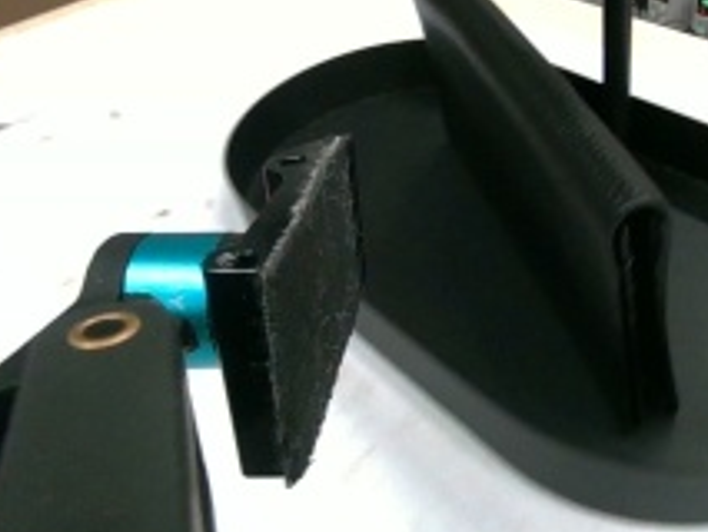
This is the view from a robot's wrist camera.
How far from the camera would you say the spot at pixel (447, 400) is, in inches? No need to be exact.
Estimated at 9 inches.
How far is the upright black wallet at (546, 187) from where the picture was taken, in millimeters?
Its depth is about 202 millimeters.
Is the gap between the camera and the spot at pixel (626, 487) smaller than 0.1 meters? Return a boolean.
false
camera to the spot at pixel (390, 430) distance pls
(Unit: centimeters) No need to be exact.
Estimated at 24 centimeters.
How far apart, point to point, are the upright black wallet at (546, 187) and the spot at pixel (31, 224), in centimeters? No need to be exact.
About 27 centimeters.
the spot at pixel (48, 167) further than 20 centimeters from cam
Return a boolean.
true
